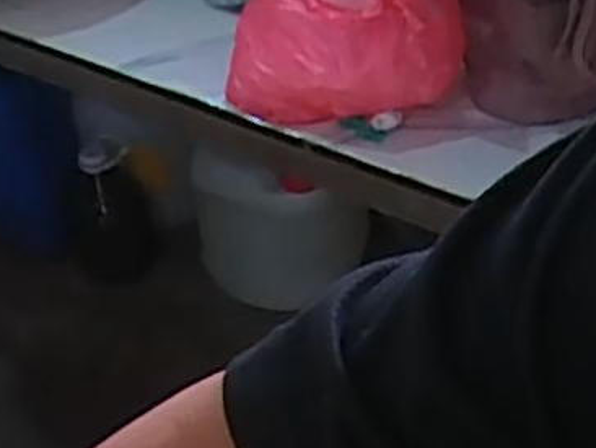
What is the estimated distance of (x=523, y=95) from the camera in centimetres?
110.7

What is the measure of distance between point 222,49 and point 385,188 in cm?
30.9

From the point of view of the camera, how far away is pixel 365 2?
1.098 metres

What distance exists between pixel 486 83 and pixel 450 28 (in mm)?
76

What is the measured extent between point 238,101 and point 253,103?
0.061ft

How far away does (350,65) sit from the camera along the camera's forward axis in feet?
3.407

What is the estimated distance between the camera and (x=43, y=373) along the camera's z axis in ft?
5.219

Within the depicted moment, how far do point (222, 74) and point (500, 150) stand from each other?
1.203 feet

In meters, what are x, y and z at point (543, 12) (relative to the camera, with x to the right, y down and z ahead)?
(0.253, -0.219, 1.017)

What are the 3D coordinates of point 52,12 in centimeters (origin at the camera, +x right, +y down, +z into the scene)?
(-29.2, -25.3, 119.5)

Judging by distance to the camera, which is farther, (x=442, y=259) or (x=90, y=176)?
(x=90, y=176)

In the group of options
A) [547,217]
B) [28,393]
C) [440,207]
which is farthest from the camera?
[28,393]

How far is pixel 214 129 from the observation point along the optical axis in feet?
3.622

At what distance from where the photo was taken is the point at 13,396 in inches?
63.20

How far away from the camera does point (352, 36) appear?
1038 millimetres

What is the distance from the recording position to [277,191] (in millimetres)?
1468

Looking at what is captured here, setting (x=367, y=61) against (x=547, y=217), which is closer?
(x=547, y=217)

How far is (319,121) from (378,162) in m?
0.077

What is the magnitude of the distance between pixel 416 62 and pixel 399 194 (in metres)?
0.144

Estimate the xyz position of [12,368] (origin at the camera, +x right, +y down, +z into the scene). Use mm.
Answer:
(-449, 228, 1571)

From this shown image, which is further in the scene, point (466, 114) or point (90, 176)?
point (90, 176)

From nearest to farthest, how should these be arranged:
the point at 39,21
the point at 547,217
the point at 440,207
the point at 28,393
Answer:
the point at 547,217 < the point at 440,207 < the point at 39,21 < the point at 28,393

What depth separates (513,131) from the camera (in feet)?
3.494
